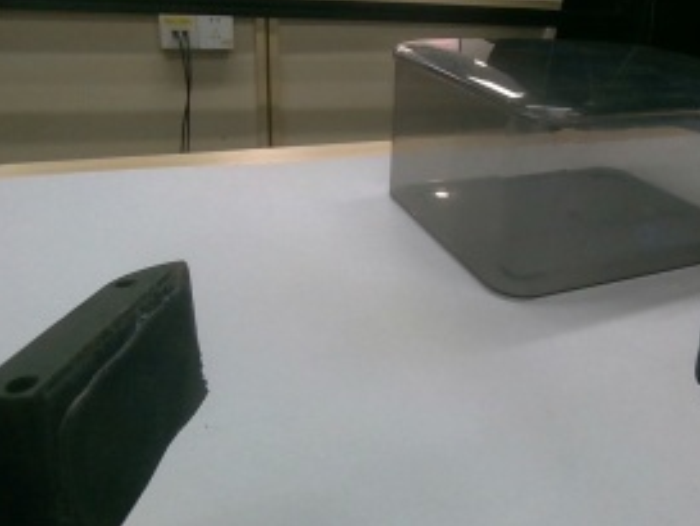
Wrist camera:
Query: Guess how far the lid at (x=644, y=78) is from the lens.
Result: It's about 11.7 inches away.
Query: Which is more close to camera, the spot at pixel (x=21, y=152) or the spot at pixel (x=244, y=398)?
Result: It's the spot at pixel (x=244, y=398).
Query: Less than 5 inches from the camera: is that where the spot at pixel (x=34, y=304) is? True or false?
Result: False
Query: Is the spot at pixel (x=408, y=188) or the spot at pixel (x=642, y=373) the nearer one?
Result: I'd say the spot at pixel (x=642, y=373).
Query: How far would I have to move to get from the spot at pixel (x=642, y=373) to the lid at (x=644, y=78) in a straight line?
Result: They're about 6.6 inches apart.
